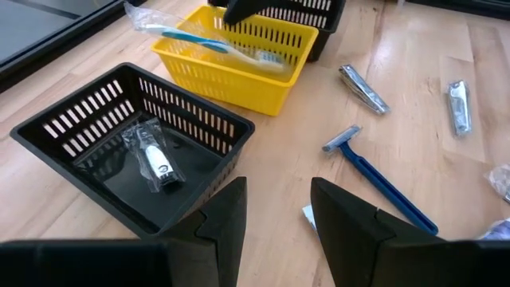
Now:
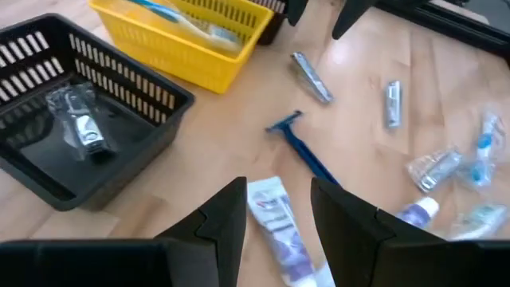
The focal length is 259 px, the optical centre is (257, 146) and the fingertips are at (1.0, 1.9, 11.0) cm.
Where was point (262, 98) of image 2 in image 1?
[315, 116]
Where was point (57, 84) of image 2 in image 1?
[130, 123]
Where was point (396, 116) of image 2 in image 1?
[465, 121]
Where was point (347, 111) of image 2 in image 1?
[407, 120]
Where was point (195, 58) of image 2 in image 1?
[248, 85]
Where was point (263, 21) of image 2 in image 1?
[309, 40]
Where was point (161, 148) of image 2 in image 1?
[224, 176]
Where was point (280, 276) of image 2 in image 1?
out of view
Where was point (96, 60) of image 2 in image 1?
[162, 98]
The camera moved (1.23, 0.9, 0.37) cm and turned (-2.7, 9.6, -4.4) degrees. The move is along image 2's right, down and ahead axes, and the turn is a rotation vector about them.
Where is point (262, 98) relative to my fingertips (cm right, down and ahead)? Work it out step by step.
In image 1: (315, 116)
Lens distortion: small
Without the rotation = (315, 116) rotated by (2.7, -9.6, 4.4) degrees = (273, 107)
Disparity in x = 273 - 262 = 11 px
Pixels from centre = 273 - 257 = 16 px
Depth = (focal length · move right - pixels from centre · move ahead) / disparity = (259 · 1.23 - 16 · 0.37) / 11 = (318.57 - 5.92) / 11 = 312.65 / 11 = 28.4 cm
Right of the camera = (x - centre x) · depth / focal length = (262 - 257) · 28.4 / 259 = 0.5 cm
Down from the camera = (y - centre y) · depth / focal length = (98 - 146) · 28.4 / 259 = -5.3 cm
Offset = (right, down, depth) - fingertips = (0.5, -5.3, 28.4) - (1.0, 1.9, 11.0) = (-0.5, -7.2, 17.4) cm
Would the fingertips close on that exact spot? no
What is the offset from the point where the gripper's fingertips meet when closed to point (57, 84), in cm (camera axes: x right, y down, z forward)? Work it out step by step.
In image 1: (130, 123)
Lens distortion: small
Without the rotation = (130, 123) rotated by (2.7, -9.6, 4.4) degrees = (73, 95)
Disparity in x = 73 - 57 = 16 px
Pixels from centre = 73 - 257 = -184 px
Depth = (focal length · move right - pixels from centre · move ahead) / disparity = (259 · 1.23 - (-184) · 0.37) / 16 = (318.57 - (-68.08)) / 16 = 386.65 / 16 = 24.2 cm
Right of the camera ≈ -18.9 cm
Down from the camera ≈ -5.8 cm
Offset = (right, down, depth) - fingertips = (-18.9, -5.8, 24.2) - (1.0, 1.9, 11.0) = (-19.9, -7.7, 13.2) cm
Would the fingertips close on that exact spot? no
